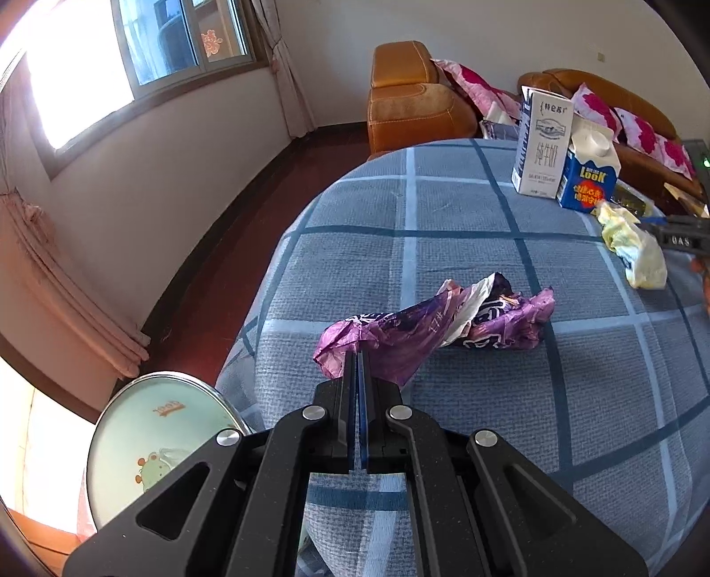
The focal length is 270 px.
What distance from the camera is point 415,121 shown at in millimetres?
852

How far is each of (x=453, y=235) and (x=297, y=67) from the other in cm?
250.6

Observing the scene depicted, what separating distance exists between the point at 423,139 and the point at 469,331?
98.0cm

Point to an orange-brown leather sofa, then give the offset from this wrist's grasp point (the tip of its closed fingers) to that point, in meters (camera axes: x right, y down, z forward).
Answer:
[408, 102], offset (0.203, -0.752, 0.714)

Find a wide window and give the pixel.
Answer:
(147, 49)

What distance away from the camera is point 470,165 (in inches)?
12.60

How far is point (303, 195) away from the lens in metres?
1.65

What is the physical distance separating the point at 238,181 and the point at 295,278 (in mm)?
1653

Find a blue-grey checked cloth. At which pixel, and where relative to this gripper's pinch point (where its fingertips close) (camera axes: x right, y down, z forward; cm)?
(466, 249), offset (9.7, -7.2, 9.3)

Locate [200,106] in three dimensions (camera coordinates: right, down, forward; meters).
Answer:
(-0.859, -1.031, 1.078)

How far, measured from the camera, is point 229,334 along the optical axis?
3.300 ft

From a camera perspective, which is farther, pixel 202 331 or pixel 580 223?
pixel 202 331

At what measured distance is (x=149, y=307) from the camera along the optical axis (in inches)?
38.41

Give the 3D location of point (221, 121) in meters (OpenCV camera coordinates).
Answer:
(-0.810, -1.033, 1.277)

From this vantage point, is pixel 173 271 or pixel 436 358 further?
pixel 173 271

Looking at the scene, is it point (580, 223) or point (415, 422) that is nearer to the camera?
point (415, 422)

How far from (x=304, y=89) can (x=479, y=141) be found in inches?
90.01

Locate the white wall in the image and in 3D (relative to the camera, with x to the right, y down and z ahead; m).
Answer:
[187, 187], at (-0.861, -0.537, 1.135)

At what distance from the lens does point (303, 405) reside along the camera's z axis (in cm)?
14.8

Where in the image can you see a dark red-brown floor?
[209, 284]

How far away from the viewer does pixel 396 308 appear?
18.9 cm

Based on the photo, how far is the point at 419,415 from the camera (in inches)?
3.00
